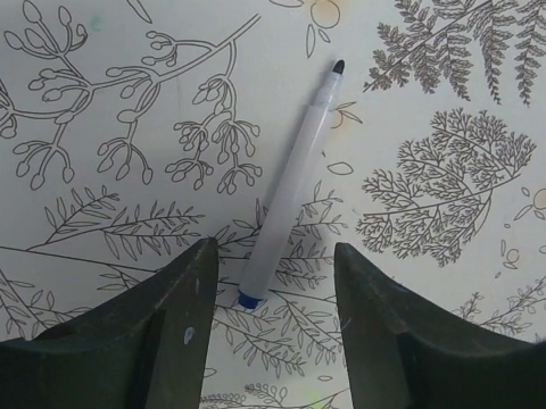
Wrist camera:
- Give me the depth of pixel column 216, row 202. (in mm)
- approximately 150 mm
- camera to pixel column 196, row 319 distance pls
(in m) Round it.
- approximately 0.11 m
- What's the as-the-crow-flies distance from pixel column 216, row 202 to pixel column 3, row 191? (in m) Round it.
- approximately 0.06 m
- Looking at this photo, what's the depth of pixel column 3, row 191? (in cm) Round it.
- approximately 14 cm
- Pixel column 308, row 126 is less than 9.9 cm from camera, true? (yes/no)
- no
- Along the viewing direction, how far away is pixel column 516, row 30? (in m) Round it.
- approximately 0.15 m
